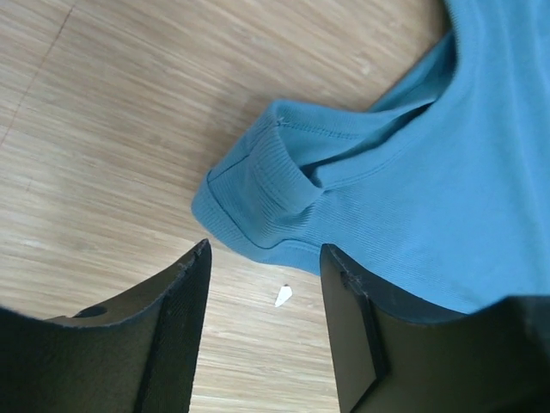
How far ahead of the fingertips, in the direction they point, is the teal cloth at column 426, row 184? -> 0.088 m.
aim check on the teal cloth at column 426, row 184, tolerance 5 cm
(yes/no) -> No.
